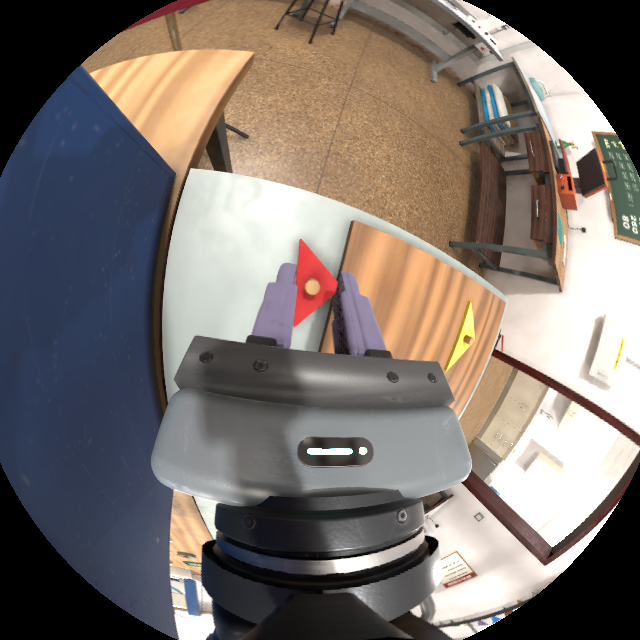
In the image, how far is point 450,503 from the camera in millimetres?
1210

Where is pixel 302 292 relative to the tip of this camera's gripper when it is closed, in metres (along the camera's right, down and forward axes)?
(-0.012, 0.002, 0.030)

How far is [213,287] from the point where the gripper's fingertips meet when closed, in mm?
88

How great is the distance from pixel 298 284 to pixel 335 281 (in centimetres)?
3.2

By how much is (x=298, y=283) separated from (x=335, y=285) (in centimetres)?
3.2

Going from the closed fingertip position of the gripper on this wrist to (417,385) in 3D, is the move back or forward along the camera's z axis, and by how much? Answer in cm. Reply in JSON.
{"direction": "back", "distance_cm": 8.6}

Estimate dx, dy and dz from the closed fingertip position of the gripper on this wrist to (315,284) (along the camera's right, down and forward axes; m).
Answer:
(0.000, -0.002, 0.015)

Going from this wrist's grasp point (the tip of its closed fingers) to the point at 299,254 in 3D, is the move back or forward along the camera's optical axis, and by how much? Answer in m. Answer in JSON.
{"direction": "forward", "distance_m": 0.021}

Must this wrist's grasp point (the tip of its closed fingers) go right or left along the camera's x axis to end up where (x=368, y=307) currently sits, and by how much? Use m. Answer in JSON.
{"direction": "right", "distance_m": 0.030}

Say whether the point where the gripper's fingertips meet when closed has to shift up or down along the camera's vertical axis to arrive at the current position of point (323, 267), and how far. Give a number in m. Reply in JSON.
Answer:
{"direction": "up", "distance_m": 0.019}

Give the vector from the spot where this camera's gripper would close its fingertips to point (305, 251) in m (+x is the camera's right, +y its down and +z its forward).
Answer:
(-0.009, -0.032, 0.020)

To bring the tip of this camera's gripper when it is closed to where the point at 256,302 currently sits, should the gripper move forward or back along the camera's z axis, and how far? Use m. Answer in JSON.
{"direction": "forward", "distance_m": 0.027}

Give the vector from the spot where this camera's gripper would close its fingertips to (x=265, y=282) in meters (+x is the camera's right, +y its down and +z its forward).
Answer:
(-0.044, -0.006, 0.024)

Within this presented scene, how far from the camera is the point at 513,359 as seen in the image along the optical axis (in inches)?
44.76

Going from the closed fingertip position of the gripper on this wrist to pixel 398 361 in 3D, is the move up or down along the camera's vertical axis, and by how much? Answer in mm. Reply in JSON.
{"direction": "down", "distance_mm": 41}

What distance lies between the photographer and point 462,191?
120.0 centimetres

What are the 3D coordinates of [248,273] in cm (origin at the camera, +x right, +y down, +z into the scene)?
(-6.0, -3.9, 16.9)

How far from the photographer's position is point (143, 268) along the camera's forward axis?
0.428 ft

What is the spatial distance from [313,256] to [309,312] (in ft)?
0.162

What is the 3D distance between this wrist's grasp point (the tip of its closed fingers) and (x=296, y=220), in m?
0.064
